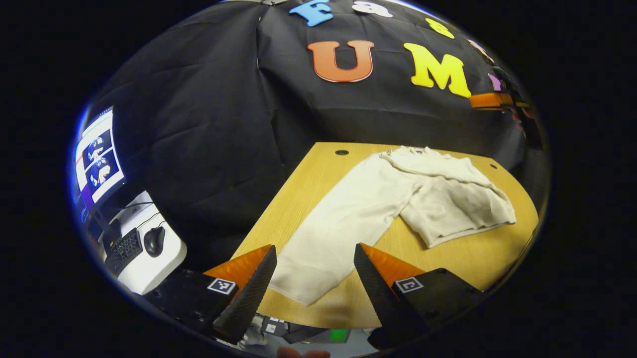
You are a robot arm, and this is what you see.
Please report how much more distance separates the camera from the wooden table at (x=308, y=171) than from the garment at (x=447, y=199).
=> roughly 7.4 inches
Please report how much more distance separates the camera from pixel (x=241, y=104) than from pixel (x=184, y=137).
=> roughly 4.9 inches
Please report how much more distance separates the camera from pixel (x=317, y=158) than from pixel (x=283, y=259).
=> roughly 13.1 inches
